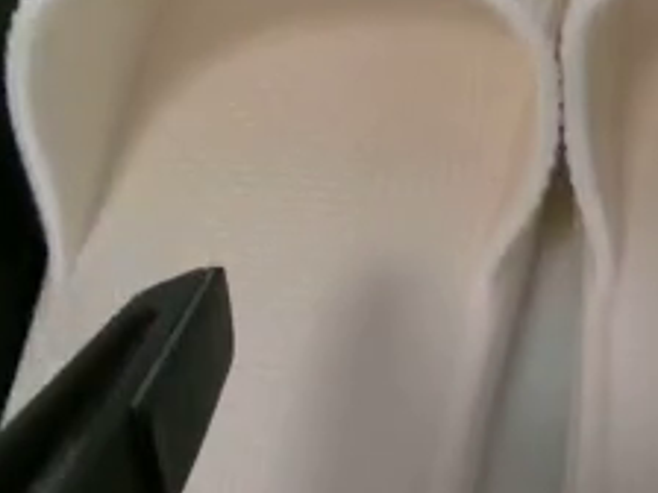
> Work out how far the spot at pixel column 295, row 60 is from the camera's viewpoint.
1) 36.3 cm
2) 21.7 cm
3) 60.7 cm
2)
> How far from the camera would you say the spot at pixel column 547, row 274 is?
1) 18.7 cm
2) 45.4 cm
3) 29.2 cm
1)
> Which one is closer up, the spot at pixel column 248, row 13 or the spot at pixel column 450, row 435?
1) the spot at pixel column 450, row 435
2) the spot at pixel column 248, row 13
1)
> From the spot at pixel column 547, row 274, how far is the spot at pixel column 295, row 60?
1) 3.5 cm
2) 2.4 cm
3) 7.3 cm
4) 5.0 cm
3)
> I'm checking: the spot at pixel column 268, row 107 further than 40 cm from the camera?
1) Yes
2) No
2)
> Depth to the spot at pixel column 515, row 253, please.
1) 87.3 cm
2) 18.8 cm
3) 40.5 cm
2)
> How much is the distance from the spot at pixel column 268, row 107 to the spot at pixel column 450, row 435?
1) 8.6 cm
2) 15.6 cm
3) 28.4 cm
1)
